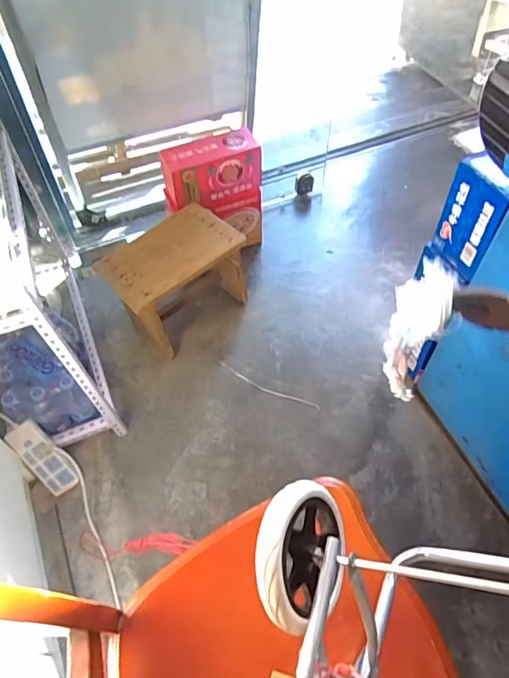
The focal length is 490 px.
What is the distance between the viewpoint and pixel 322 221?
1700 mm

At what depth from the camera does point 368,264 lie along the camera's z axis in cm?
158.6

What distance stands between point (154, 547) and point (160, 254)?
0.691m

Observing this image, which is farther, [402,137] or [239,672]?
[402,137]

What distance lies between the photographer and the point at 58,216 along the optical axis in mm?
1476

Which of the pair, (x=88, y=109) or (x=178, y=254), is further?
(x=88, y=109)

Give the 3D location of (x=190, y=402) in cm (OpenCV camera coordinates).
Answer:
(-17.2, 17.0, 131.6)

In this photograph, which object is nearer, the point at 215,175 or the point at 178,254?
the point at 178,254

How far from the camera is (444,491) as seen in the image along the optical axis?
1174mm

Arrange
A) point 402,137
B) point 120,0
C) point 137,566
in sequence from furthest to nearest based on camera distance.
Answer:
point 402,137 → point 120,0 → point 137,566

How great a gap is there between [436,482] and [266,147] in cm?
141.7

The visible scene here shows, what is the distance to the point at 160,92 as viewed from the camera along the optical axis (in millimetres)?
1471

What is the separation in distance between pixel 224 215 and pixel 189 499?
824mm

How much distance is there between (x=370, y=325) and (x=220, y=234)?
518 mm

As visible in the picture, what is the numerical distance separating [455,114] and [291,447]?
60.92 inches

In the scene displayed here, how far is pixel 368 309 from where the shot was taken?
1.490 m

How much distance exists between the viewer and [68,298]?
146.6cm

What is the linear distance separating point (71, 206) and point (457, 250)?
50.02 inches

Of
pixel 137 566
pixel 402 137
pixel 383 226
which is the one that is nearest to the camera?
pixel 137 566

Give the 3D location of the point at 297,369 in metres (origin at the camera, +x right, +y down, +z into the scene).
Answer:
(0.120, 0.084, 1.369)

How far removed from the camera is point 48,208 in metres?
1.415

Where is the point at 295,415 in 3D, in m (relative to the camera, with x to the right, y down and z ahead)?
(0.106, 0.201, 1.291)

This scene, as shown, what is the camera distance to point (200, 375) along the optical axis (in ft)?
4.400
